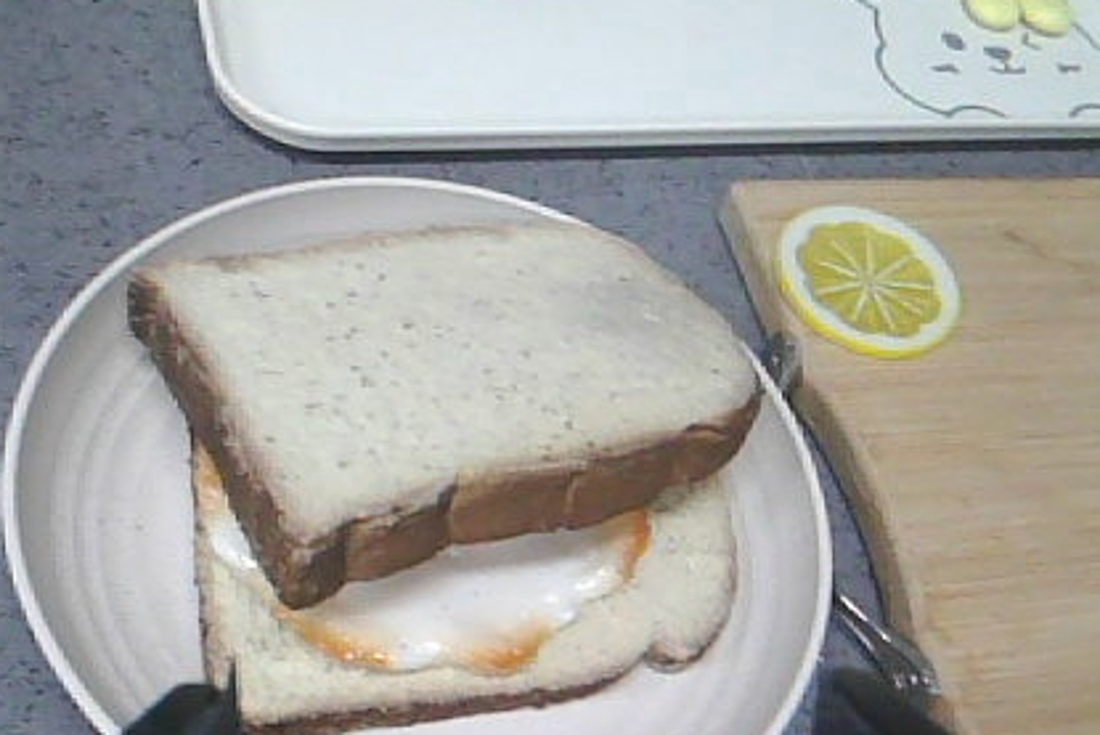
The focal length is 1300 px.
(1) For a two-finger grasp, how wide is the sandwich? Roughly is fine. Don't use digits.
Solution: Thirteen centimetres
